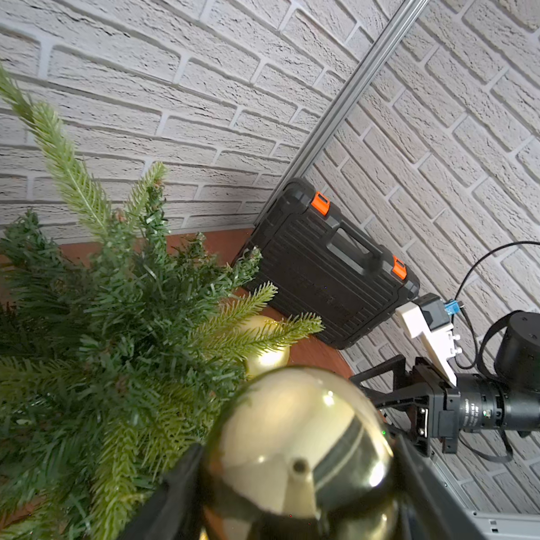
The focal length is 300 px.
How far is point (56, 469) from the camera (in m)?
0.150
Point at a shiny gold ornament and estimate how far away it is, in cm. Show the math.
Location: (297, 460)
Opposite edges: (205, 453), (391, 453)
Size in the image = 391 - 205 = 186 px
True size ≈ 4.8 cm
Depth = focal length * true size / size in the image = 300 * 4.8 / 186 = 7.7 cm
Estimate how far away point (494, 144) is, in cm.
61.3
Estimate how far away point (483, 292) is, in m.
0.675
